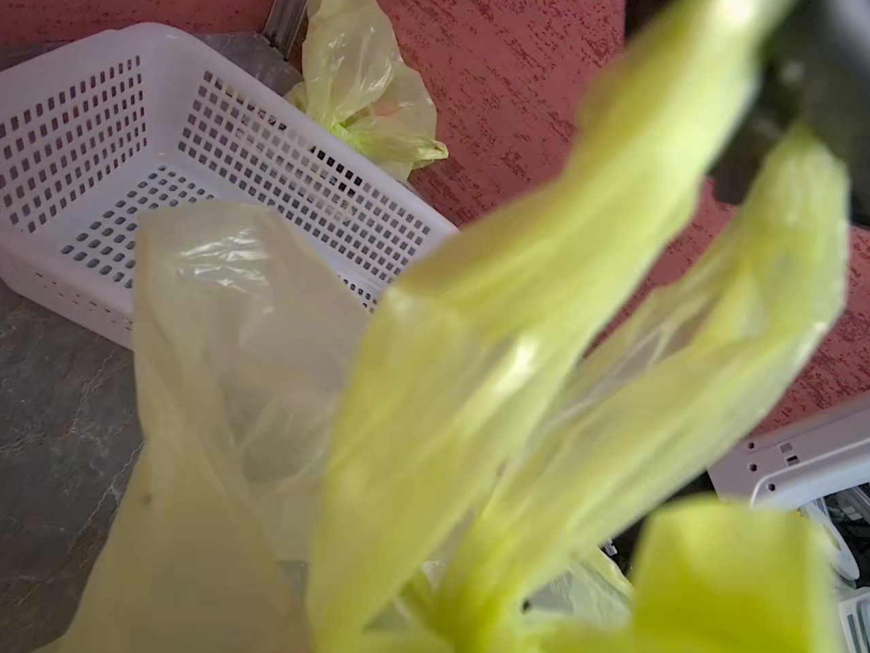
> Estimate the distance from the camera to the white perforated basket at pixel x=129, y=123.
approximately 39.2 centimetres
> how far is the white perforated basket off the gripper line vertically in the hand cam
up: 4.5 centimetres
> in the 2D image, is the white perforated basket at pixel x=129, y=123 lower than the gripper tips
no
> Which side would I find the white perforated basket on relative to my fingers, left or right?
left
